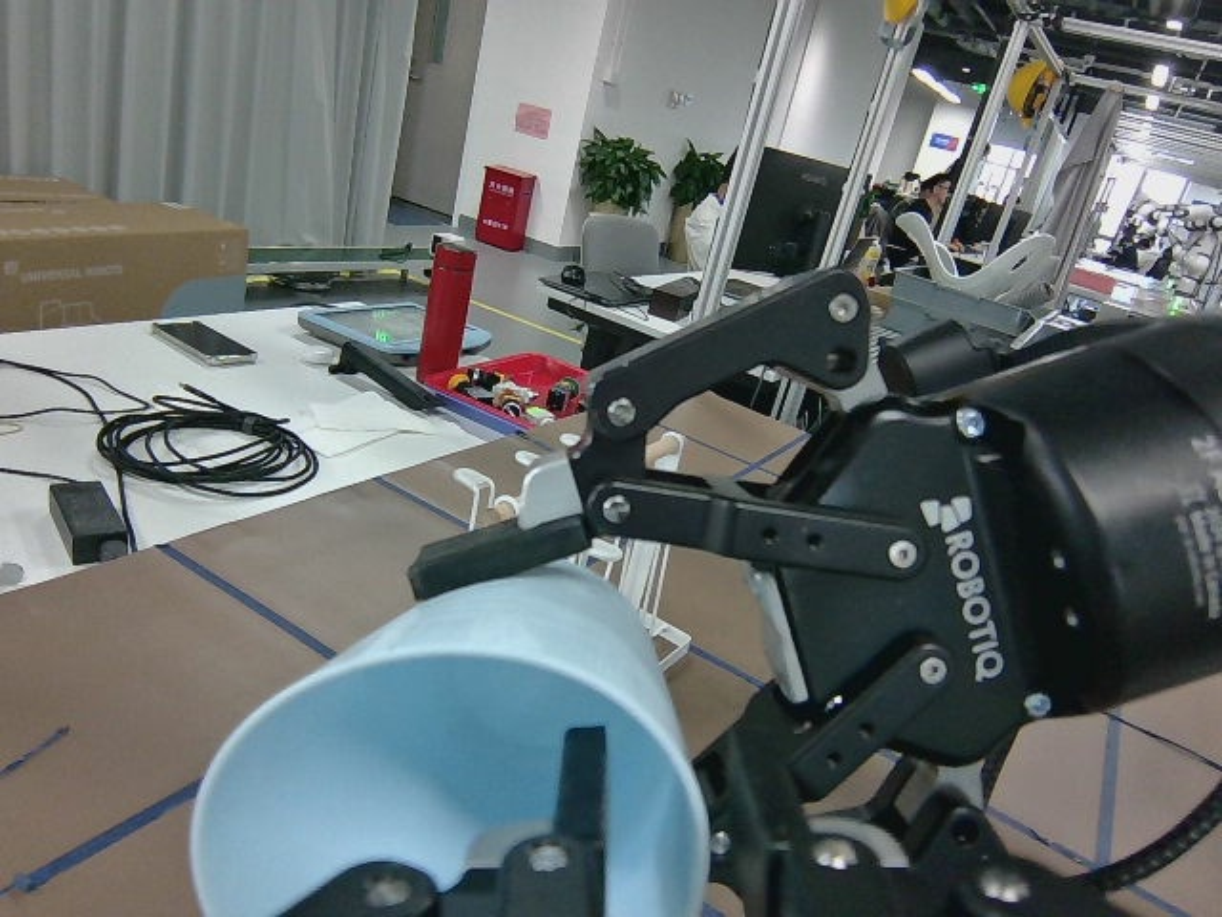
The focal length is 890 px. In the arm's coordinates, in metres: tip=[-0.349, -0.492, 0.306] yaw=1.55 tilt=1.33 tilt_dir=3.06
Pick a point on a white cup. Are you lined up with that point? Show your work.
White cup: pixel (413, 753)
Where the gripper would land if it went straight down: (675, 807)
Gap right in the image ≈ -0.050 m
Gap up in the image ≈ 0.021 m
Image right, in the arm's axes = (cos(yaw), sin(yaw)) = (cos(1.55), sin(1.55)) = (0.021, 1.000)
Image up, in the arm's axes = (-sin(yaw), cos(yaw)) = (-1.000, 0.021)
Move = gap right × image right + gap up × image up = -0.050 × (0.021, 1.000) + 0.021 × (-1.000, 0.021) = (-0.022, -0.050) m
New position = tip + move = (-0.349, -0.492) + (-0.022, -0.050) = (-0.371, -0.542) m
Distance to move = √((-0.022)² + (-0.050)²) = 0.055 m
Lined up (within 0.02 m)? 0.055 ≥ 0.02, so no
